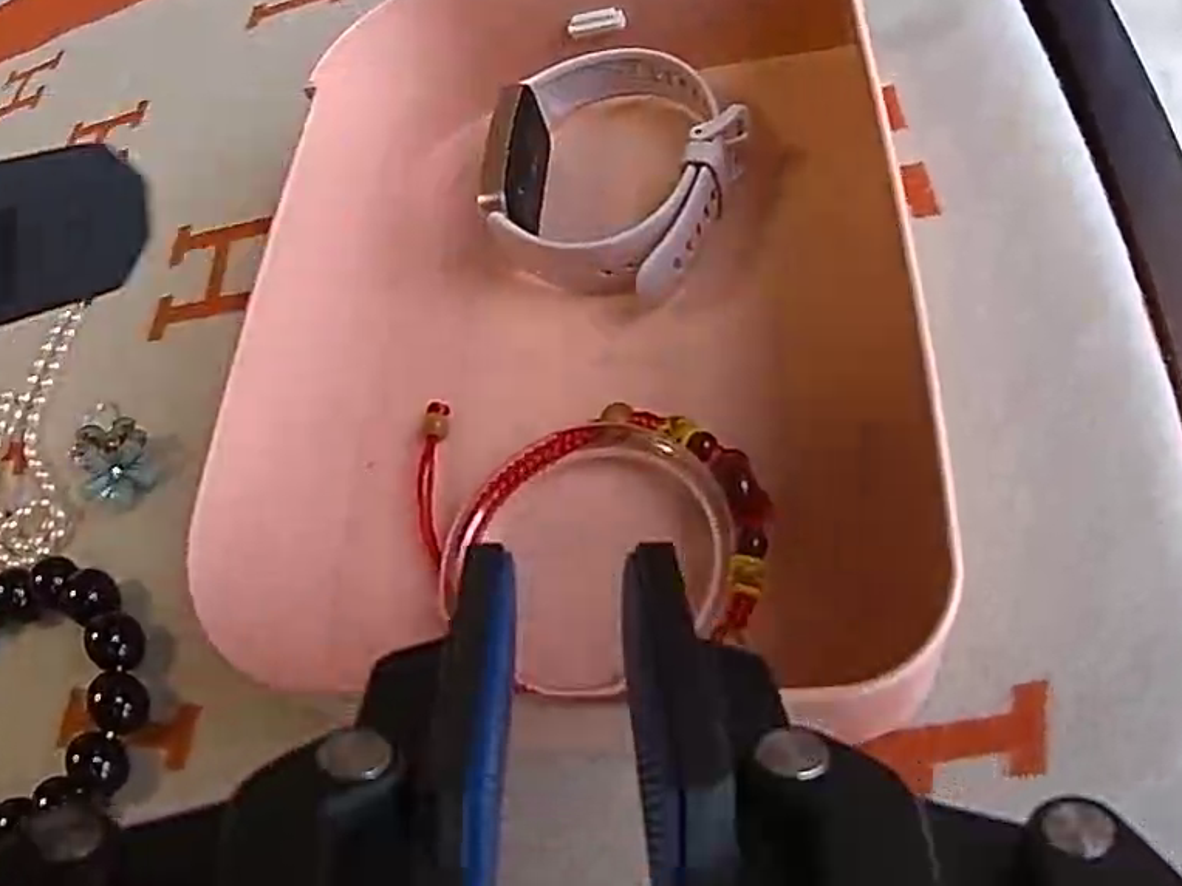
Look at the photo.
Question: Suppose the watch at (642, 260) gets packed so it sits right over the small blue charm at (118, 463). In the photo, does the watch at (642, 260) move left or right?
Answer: Left

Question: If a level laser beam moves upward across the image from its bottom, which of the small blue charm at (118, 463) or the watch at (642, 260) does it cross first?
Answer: The small blue charm

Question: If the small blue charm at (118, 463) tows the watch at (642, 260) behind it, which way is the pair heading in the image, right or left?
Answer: Left

